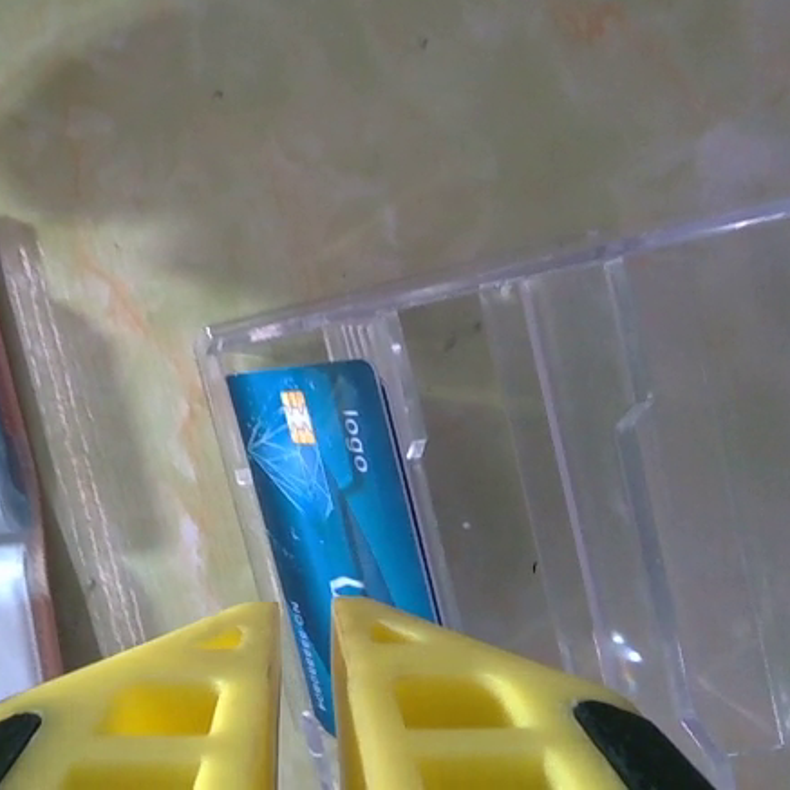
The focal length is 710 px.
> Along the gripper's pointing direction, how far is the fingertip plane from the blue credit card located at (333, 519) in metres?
0.044 meters
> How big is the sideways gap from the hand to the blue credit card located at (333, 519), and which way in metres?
Right 0.006 meters
